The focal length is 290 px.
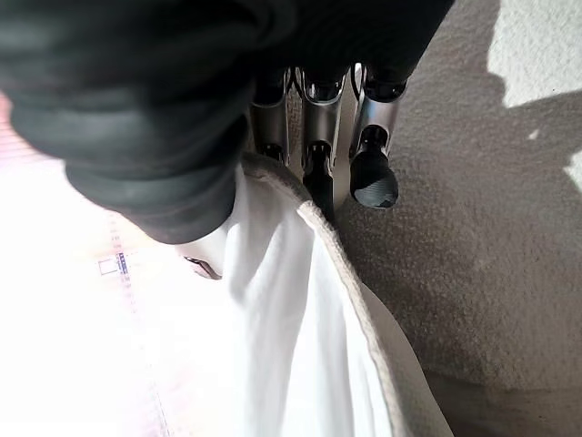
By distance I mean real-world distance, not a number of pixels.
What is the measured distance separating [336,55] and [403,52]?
0.023 m

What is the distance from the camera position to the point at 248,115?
0.102 meters

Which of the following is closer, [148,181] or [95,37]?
[95,37]

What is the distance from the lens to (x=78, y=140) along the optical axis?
7.1 centimetres

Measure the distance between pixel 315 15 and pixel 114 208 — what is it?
0.280 ft

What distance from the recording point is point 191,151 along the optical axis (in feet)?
0.258

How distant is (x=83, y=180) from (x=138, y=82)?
0.044m

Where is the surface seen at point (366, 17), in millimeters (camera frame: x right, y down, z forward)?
(25, -61, 83)

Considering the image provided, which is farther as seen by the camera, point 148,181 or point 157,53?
point 148,181

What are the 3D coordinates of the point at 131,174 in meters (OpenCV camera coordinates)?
(-0.041, -0.016, 0.082)

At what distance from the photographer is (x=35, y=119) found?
0.227 ft

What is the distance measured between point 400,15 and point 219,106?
0.060 meters

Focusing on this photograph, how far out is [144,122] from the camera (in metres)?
0.066

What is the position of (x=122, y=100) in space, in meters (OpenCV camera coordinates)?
(-0.033, -0.028, 0.062)

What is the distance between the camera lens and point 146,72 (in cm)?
5.9

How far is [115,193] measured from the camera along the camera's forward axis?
9.0 cm

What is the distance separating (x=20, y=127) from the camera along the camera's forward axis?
0.073m

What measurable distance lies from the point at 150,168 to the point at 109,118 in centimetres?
1.6

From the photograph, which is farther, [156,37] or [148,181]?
[148,181]

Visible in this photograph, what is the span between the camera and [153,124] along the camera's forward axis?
6.7 cm

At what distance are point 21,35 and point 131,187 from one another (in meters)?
0.042
